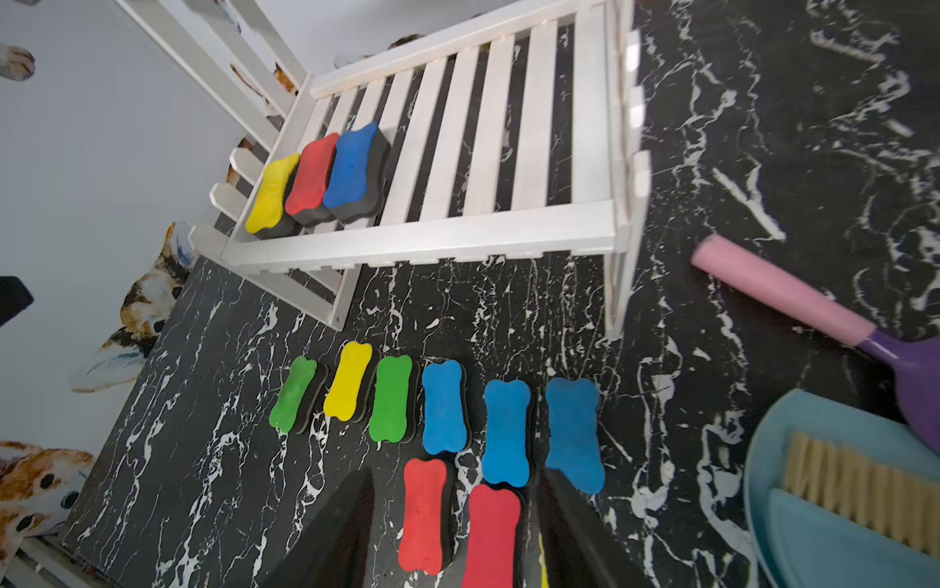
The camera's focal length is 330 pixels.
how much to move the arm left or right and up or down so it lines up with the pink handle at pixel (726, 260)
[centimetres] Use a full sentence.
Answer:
The horizontal and vertical correction to target the pink handle is 19.2 centimeters to the right and 0.4 centimeters up.
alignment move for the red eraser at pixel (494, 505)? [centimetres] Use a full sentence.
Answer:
You point straight at the red eraser at pixel (494, 505) after moving 2.2 centimeters to the right and 14.3 centimeters down.
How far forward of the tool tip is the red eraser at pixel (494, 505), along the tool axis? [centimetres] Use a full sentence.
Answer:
Ignoring sideways offset, the red eraser at pixel (494, 505) is ahead of the fingertips along the gripper's pointing direction by 8.9 centimeters.
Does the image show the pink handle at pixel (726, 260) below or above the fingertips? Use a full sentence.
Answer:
In the image, the pink handle at pixel (726, 260) is above the fingertips.
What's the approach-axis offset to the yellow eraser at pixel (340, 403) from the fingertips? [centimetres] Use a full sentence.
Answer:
The approach-axis offset between the TCP and the yellow eraser at pixel (340, 403) is 18.3 centimeters.
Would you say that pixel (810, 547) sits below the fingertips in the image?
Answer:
Yes.
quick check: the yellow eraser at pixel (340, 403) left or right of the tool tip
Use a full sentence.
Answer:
For alignment with the yellow eraser at pixel (340, 403), the direction of travel is left.
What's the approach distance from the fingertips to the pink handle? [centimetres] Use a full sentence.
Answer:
For the fingertips to be even with the pink handle, the arm must advance 16.7 centimeters.
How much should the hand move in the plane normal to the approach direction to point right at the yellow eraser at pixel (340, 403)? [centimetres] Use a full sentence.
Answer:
The in-plane displacement from the gripper axis to the yellow eraser at pixel (340, 403) amounts to 11.8 centimeters to the left and 14.1 centimeters down.
